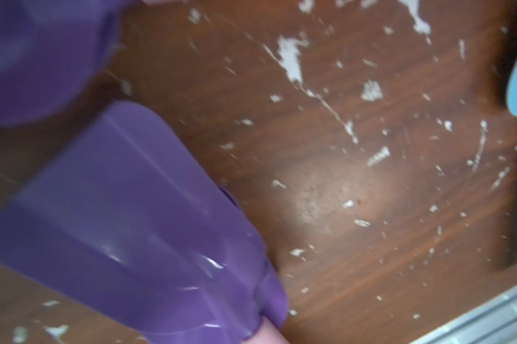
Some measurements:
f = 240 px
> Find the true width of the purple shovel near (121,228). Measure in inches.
Roughly 3.2 inches
